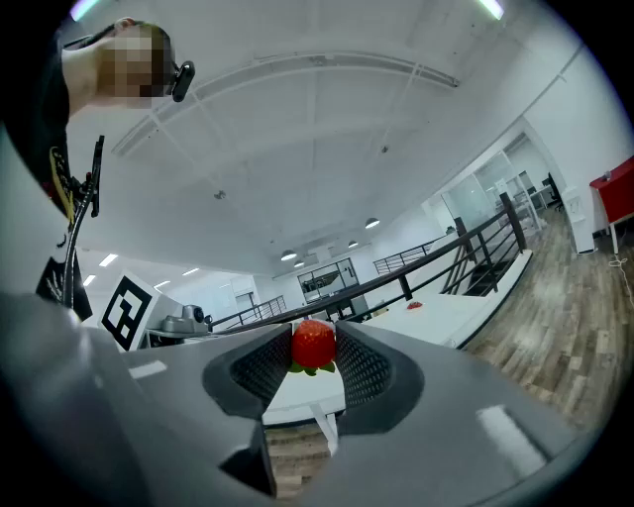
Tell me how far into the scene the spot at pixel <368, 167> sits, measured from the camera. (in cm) The spot at pixel <368, 167> sits about 365.3 cm away.
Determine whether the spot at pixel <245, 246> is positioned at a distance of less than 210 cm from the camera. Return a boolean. false
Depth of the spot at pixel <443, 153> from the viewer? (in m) Around 2.607 m.
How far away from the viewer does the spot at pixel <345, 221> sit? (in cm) About 596.6 cm from the camera.
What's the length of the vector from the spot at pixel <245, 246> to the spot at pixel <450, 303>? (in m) Looks like 5.167 m.
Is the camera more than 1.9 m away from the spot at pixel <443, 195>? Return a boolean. true
